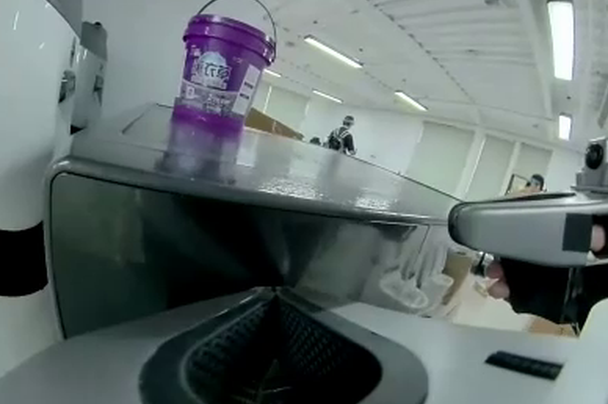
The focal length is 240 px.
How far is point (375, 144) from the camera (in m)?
6.333
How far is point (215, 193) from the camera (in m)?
0.085
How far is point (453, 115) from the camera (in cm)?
450.2
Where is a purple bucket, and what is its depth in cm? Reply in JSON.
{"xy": [228, 57], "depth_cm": 34.5}
